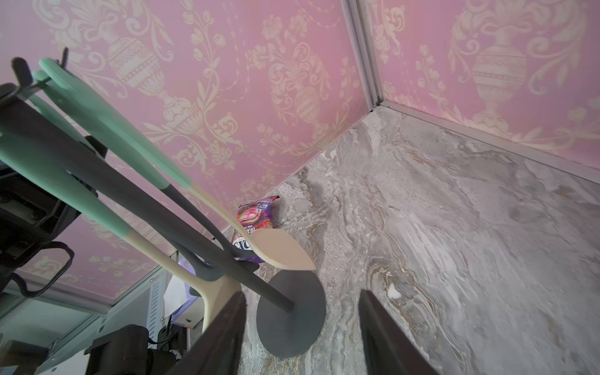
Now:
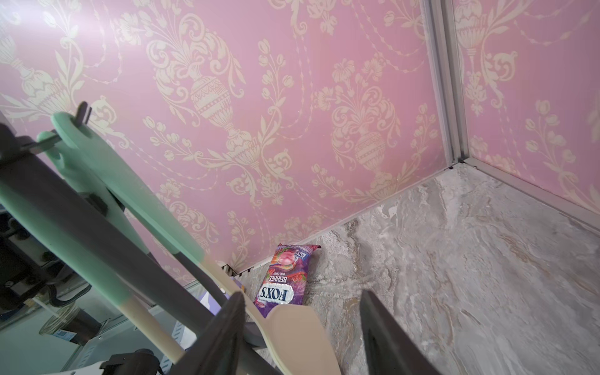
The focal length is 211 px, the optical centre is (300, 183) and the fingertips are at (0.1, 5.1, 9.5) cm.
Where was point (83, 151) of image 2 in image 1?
[78, 91]
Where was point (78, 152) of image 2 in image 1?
[72, 93]
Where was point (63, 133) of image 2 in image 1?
[55, 75]
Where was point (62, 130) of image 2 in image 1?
[53, 72]
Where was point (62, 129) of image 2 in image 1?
[52, 71]
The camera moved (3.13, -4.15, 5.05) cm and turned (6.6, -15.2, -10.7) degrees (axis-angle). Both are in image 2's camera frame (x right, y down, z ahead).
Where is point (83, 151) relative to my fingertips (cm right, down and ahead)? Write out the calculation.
Same point in image 1: (78, 91)
Lens distortion: small
With the camera's turn undone = (78, 91) rotated by (-6.6, 15.2, 10.7) degrees = (191, 106)
Disparity in x = 191 - 83 = 108 px
Pixels from centre = 191 - 300 = -109 px
Depth = (focal length * move right - pixels from centre * move ahead) / disparity = (211 * 3.13 - (-109) * 5.05) / 108 = (660.43 - (-550.45)) / 108 = 1210.88 / 108 = 11.2 cm
Right of the camera = (x - centre x) * depth / focal length = (83 - 300) * 11.2 / 211 = -11.5 cm
Down from the camera = (y - centre y) * depth / focal length = (151 - 183) * 11.2 / 211 = -1.7 cm
From the fingertips = (right, down, depth) - fingertips = (-11.5, -1.7, 11.2) - (0.1, 5.1, 9.5) = (-11.6, -6.8, 1.7) cm
Would closing now pinch that exact spot? no
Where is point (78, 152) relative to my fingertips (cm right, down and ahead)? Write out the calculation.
Same point in image 1: (72, 93)
Lens distortion: small
With the camera's turn undone = (72, 93) rotated by (-6.6, 15.2, 10.7) degrees = (187, 108)
Disparity in x = 187 - 78 = 109 px
Pixels from centre = 187 - 300 = -113 px
Depth = (focal length * move right - pixels from centre * move ahead) / disparity = (211 * 3.13 - (-113) * 5.05) / 109 = (660.43 - (-570.65)) / 109 = 1231.08 / 109 = 11.3 cm
Right of the camera ~ -12.0 cm
Down from the camera ~ -1.5 cm
From the fingertips = (right, down, depth) - fingertips = (-12.0, -1.5, 11.3) - (0.1, 5.1, 9.5) = (-12.1, -6.6, 1.8) cm
Would closing now pinch that exact spot? no
